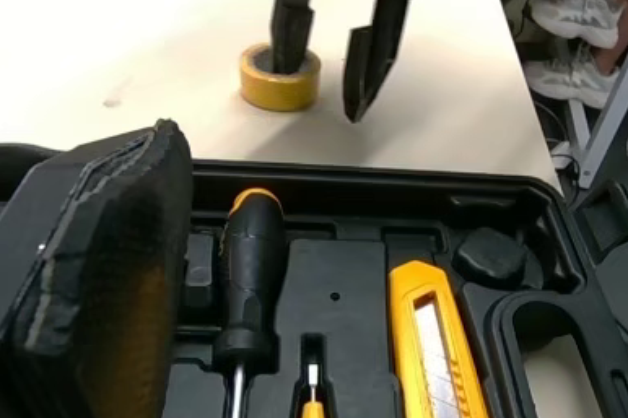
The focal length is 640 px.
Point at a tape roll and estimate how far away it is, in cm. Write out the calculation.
Position in the image: (269, 91)
Opposite edges: (239, 71), (318, 84)
Size in pixels = sqrt((318 - 239)^2 + (84 - 71)^2) = 80 px
Physical size: about 4.4 cm
Distance from the camera = focal length * physical size / size in pixels = 640 * 4.4 / 80 = 35.2 cm
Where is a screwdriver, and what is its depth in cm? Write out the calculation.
Position in the image: (254, 249)
Opposite edges: (213, 352), (271, 356)
Size in pixels = sqrt((271 - 213)^2 + (356 - 352)^2) = 58 px
Physical size: about 2.0 cm
Distance from the camera = focal length * physical size / size in pixels = 640 * 2.0 / 58 = 22.1 cm
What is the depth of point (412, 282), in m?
0.251
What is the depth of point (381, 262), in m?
0.254
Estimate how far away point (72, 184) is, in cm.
6.7
